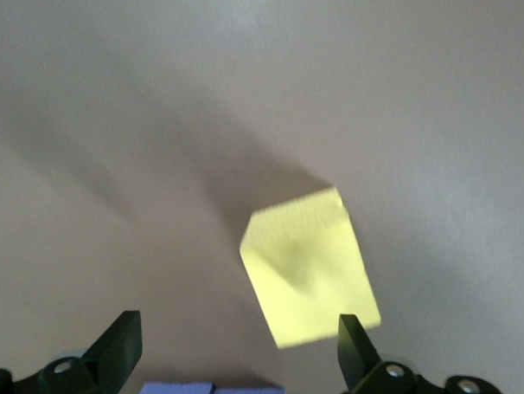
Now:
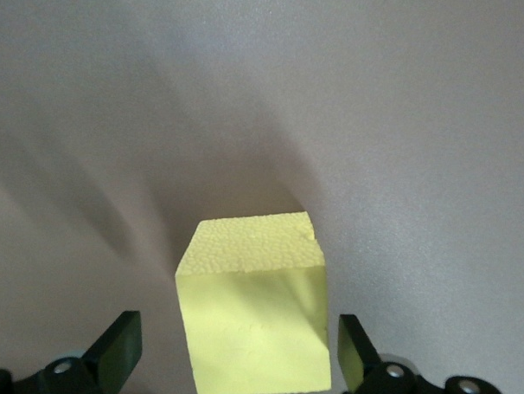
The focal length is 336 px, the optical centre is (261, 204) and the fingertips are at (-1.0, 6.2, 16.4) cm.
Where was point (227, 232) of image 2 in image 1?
[274, 217]
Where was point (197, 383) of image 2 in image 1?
[274, 333]
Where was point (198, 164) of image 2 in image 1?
[241, 169]
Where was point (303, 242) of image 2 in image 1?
[332, 211]
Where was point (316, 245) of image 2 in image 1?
[342, 211]
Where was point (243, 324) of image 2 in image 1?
[297, 279]
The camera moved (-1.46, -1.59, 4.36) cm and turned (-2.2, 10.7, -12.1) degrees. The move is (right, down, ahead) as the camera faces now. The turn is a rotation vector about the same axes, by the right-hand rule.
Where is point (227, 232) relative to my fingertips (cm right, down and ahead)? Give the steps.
In image 1: (274, 217)
Lens distortion: small
Corrected for the turn = (274, 217) rotated by (2.2, -10.7, 12.1) degrees = (210, 200)
Shift in y = 200 - 232 = -32 px
Pixels from centre = 200 - 204 = -4 px
Depth = (focal length * move down - pixels from centre * move ahead) / shift = (336 * (-1.59) - (-4) * 4.36) / (-32) = (-534.24 - (-17.44)) / (-32) = -516.8 / (-32) = 16.1 cm
Right of the camera = (x - centre x) * depth / focal length = (227 - 261) * 16.1 / 336 = -1.6 cm
Down from the camera = (y - centre y) * depth / focal length = (232 - 204) * 16.1 / 336 = 1.3 cm
Offset = (right, down, depth) - fingertips = (-1.6, 1.3, 16.1) - (-1.0, 6.2, 16.4) = (-0.6, -4.9, -0.3) cm
If I closed now, would that point be between the fingertips? no
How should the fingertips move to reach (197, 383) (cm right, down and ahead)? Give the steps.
In image 1: (274, 333)
Lens distortion: small
Corrected for the turn = (274, 333) rotated by (2.2, -10.7, 12.1) degrees = (185, 314)
Shift in y = 314 - 383 = -69 px
Pixels from centre = 314 - 204 = 110 px
Depth = (focal length * move down - pixels from centre * move ahead) / shift = (336 * (-1.59) - 110 * 4.36) / (-69) = (-534.24 - 479.6) / (-69) = -1013.84 / (-69) = 14.7 cm
Right of the camera = (x - centre x) * depth / focal length = (197 - 261) * 14.7 / 336 = -2.8 cm
Down from the camera = (y - centre y) * depth / focal length = (383 - 204) * 14.7 / 336 = 7.8 cm
Offset = (right, down, depth) - fingertips = (-2.8, 7.8, 14.7) - (-1.0, 6.2, 16.4) = (-1.8, 1.6, -1.7) cm
If I closed now, would that point be between the fingertips? maybe
